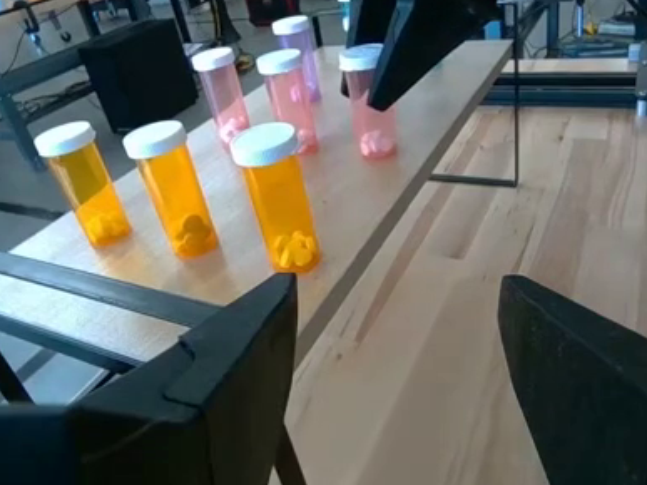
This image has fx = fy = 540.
Input: so is the light pink bottle seen at [358, 61] left of the tool tip or what
Output: Yes.
Input: If the gripper moves 100 millimetres in the direction it points, is it still short of the light pink bottle seen at [358, 61], or not?
Output: Yes.
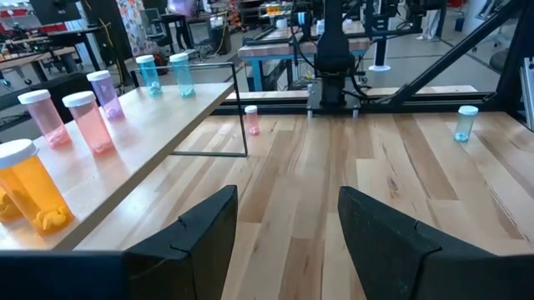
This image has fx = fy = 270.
Input: so is the white cap seen at [19, 149] left of the tool tip or what
Output: Yes.
Input: If the gripper moves 30 millimetres in the direction it points, is it still short of the orange medicine bottle seen at [27, 182], or not?
Output: Yes.
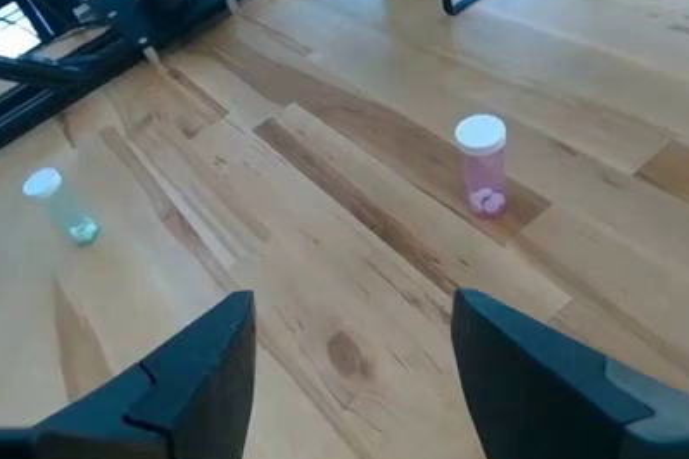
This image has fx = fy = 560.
Input: so is the light pink bottle seen at [480, 130] left of the tool tip or what
Output: No.
Input: If the gripper moves 100 millimetres in the direction it points, is it still short of the light pink bottle seen at [480, 130], or not?
Output: Yes.
